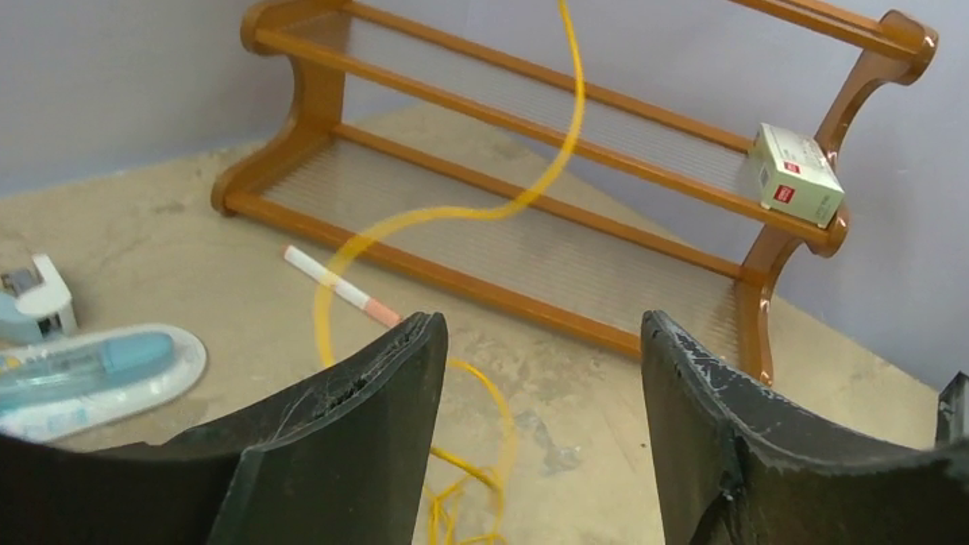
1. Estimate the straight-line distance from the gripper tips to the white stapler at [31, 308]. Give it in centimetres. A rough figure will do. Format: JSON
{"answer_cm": 38}
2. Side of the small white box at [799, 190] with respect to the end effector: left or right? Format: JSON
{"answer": "right"}
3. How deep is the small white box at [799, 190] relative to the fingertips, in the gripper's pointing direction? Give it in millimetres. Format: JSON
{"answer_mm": 234}
